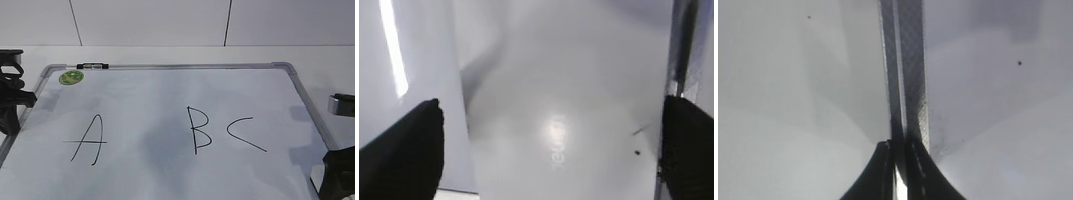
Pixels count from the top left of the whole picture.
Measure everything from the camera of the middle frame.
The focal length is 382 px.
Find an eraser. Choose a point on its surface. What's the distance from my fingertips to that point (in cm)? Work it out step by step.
Where the fingertips would meet: pixel (550, 124), depth ~ 12.1 cm
Eraser: pixel (568, 51), depth ~ 10.7 cm
Forward = object depth - fingertip depth = 10.7 - 12.1 = -1.4 cm
Right of the fingertips ~ 0.5 cm
Down from the fingertips ~ -2.3 cm
Straight-line distance = sqrt(forward**2 + right**2 + down**2) = sqrt((-1.4)**2 + 0.5**2 + (-2.3)**2) = 2.7 cm
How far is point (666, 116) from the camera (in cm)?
11.2
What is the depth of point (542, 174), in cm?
12.9
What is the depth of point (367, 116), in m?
0.177
